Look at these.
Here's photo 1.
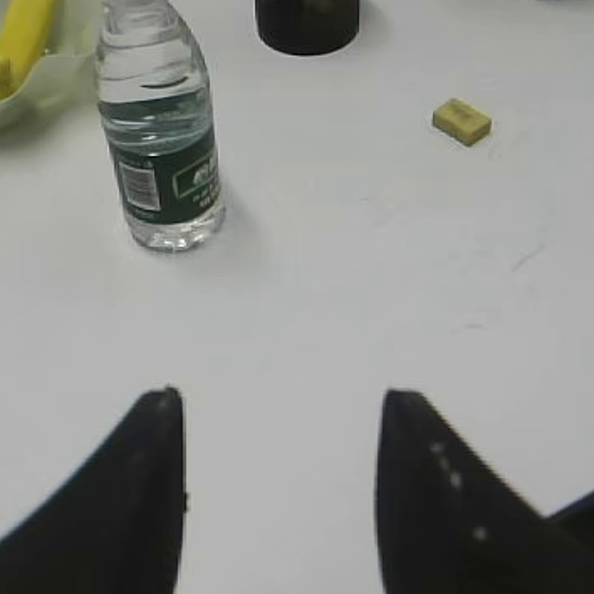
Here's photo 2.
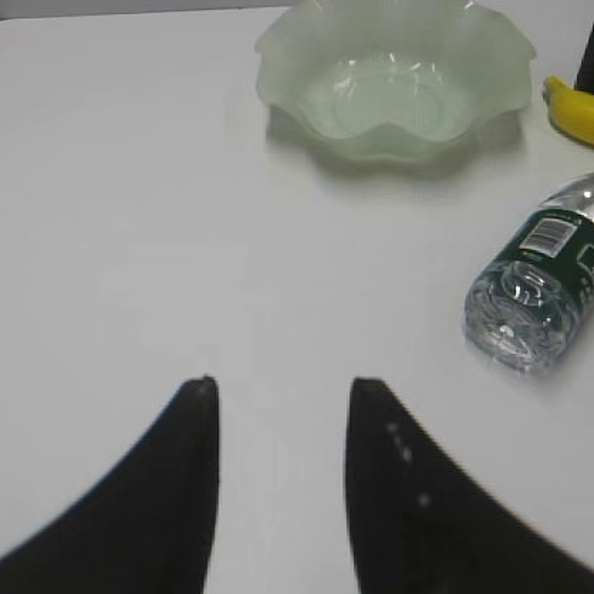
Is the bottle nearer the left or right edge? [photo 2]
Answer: right
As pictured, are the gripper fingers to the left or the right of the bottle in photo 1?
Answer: right
